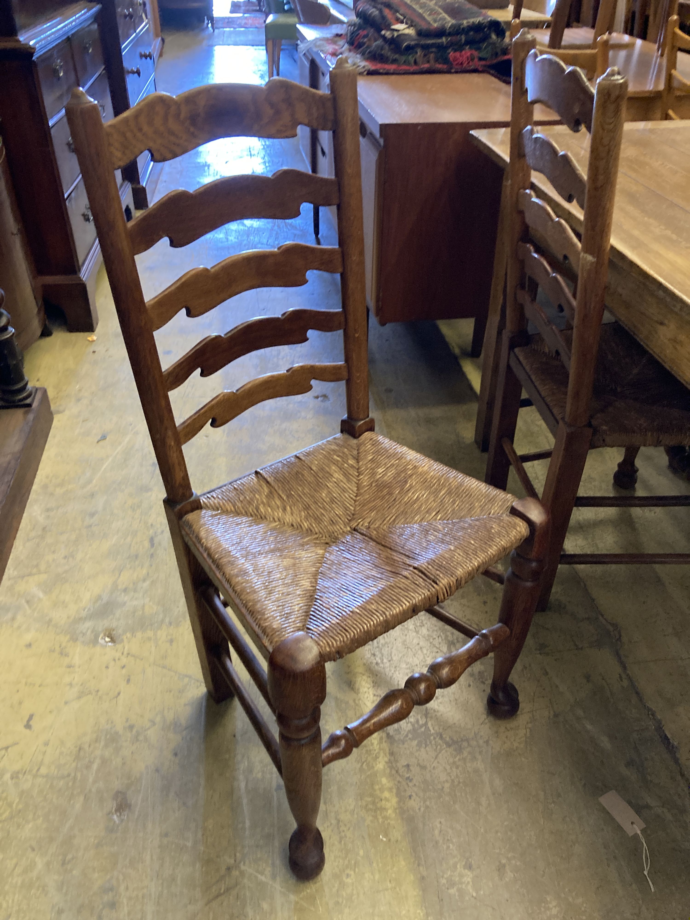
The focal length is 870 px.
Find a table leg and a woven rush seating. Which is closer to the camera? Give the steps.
Table leg: at (494, 331), depth ≈ 174.4 cm
Woven rush seating: at (348, 540), depth ≈ 112.8 cm
Depths: 112.8 < 174.4
Closer: woven rush seating
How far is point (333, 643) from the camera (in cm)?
97.0
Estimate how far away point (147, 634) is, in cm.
146.4
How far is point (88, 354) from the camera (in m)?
2.26
